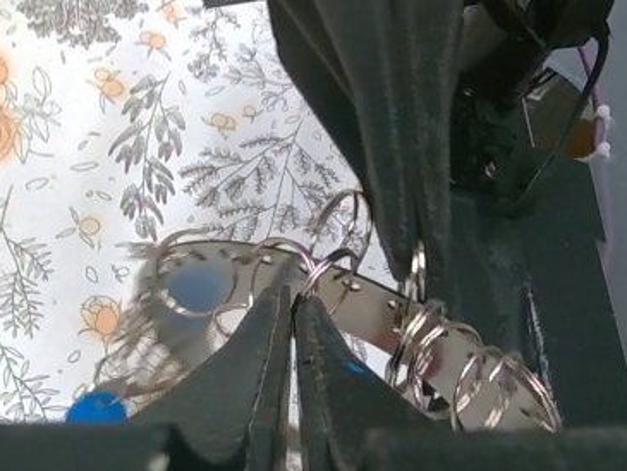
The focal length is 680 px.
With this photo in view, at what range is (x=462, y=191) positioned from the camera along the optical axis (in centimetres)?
40.6

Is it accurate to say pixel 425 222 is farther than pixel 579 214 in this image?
No

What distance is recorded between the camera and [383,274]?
0.352m

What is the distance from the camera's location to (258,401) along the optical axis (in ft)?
0.284

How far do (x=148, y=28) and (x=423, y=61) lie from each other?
1.001 feet

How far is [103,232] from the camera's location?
316 millimetres

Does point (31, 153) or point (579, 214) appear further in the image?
point (579, 214)

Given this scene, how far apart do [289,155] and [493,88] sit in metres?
0.150

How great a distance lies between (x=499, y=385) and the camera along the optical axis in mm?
156

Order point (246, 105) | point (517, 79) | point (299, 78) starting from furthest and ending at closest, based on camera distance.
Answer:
point (517, 79)
point (246, 105)
point (299, 78)

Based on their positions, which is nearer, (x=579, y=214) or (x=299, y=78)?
(x=299, y=78)

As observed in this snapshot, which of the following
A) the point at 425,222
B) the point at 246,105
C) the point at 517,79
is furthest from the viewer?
the point at 517,79

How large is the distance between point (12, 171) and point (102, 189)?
0.042 metres

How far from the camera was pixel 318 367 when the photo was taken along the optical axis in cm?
9.9

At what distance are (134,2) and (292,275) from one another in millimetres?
303

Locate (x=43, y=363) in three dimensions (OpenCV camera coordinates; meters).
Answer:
(-0.112, 0.053, 0.276)

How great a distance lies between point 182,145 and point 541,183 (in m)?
0.220

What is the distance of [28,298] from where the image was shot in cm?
28.8

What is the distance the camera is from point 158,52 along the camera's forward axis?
38.7cm

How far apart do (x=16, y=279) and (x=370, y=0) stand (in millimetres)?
225

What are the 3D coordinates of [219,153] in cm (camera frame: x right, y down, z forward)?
(-5.1, -4.4, 36.2)

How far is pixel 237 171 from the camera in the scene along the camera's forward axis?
36.0cm

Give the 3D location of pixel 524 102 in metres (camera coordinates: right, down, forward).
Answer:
(0.146, -0.092, 0.468)
